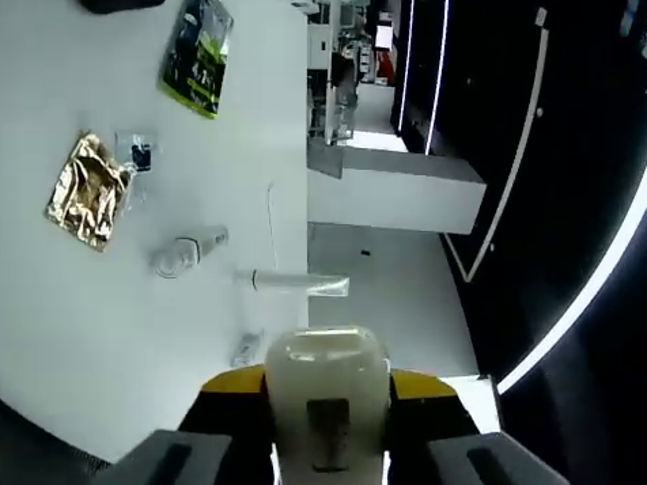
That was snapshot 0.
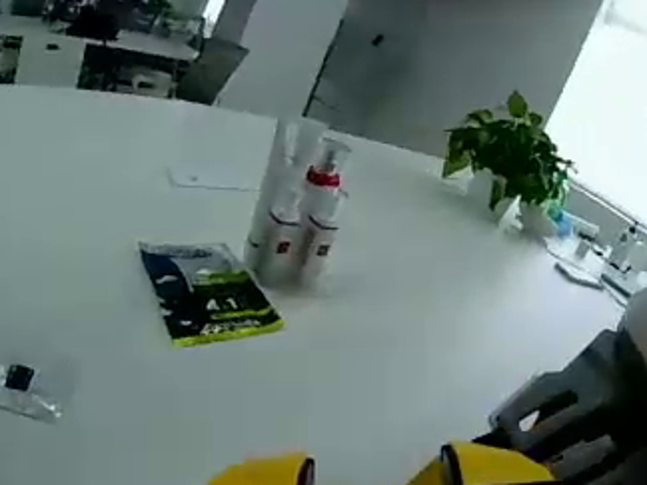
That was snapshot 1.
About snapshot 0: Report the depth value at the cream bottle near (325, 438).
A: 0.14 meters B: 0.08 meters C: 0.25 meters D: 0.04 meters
B
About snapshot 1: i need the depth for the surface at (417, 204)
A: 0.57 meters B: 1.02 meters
B
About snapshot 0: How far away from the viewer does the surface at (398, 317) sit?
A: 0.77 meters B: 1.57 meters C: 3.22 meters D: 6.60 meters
C
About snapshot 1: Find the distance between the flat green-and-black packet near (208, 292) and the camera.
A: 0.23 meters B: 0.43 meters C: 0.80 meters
B
